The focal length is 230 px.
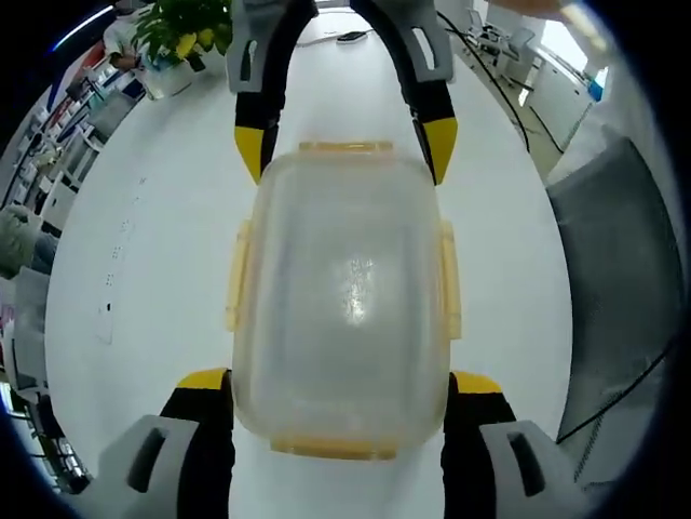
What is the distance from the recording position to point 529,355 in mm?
150

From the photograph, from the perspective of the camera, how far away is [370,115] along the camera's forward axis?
0.808ft

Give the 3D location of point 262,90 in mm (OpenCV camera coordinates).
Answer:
(-43, -95, 89)

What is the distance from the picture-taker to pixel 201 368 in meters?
0.17

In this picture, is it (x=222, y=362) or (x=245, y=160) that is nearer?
(x=245, y=160)

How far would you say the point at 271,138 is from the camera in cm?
11.8

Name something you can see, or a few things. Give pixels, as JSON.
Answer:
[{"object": "clear plastic food container", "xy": [343, 297]}, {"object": "green plant", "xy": [184, 27]}]

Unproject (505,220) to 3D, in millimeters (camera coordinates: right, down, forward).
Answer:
(172, -50, 192)

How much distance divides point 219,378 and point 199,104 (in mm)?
517

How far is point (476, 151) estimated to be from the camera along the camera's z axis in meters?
0.22

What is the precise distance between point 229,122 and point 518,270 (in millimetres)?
425

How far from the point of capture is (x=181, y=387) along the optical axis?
0.225ft

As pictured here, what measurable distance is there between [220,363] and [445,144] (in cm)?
23.3

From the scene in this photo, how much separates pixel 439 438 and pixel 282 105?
0.27 metres

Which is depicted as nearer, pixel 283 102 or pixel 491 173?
pixel 283 102

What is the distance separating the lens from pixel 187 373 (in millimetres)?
165

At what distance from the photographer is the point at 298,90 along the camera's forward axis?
28.1cm

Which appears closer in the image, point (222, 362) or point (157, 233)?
point (222, 362)
